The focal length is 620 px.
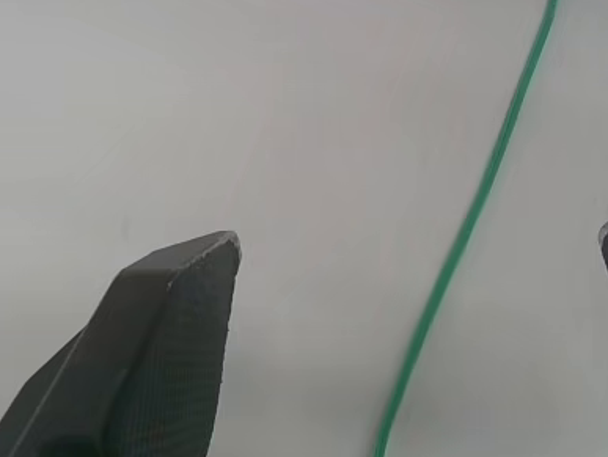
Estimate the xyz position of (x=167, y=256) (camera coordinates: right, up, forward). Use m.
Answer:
(-0.019, -0.004, 0.091)

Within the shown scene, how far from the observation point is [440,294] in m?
0.15

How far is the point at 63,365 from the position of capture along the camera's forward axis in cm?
6.7

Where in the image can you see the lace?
[492, 156]

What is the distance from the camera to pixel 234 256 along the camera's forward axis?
10.4cm

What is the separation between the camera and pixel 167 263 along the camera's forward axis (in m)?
0.08

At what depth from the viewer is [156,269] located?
8.0cm

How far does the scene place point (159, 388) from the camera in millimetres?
70

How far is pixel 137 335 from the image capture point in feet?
0.22

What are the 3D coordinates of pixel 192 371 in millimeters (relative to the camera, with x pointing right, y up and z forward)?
(-14, -18, 80)

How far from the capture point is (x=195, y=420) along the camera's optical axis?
3.26 inches
